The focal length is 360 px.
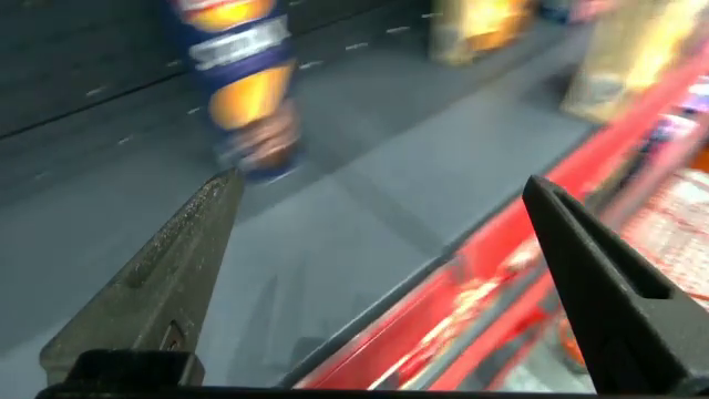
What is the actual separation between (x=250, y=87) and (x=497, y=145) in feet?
0.751

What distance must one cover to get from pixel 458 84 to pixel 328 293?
0.293 meters

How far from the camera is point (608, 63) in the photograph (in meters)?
0.343

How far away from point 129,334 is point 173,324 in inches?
0.47

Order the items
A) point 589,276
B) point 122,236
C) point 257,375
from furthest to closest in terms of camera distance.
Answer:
point 122,236 → point 257,375 → point 589,276

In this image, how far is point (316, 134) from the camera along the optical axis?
0.369m

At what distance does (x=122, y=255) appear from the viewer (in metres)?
0.283

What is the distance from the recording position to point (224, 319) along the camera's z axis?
9.45 inches

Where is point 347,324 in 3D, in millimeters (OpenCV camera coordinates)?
(-4, 75, 232)

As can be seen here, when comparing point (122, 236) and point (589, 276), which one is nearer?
point (589, 276)

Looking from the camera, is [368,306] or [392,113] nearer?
[368,306]

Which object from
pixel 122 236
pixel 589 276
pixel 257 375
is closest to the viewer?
pixel 589 276

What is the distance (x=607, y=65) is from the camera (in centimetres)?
34.4

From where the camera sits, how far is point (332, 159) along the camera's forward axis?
343mm

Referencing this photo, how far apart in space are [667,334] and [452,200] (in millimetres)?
234

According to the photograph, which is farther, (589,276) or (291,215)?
(291,215)

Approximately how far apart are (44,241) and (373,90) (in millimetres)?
340

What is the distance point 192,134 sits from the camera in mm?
373

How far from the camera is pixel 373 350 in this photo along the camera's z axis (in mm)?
217

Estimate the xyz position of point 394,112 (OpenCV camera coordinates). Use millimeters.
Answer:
(44, -99, 386)

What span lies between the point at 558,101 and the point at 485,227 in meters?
0.208

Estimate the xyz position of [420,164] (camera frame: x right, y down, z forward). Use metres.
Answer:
(0.061, -0.037, 0.332)

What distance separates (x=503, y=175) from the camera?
318mm
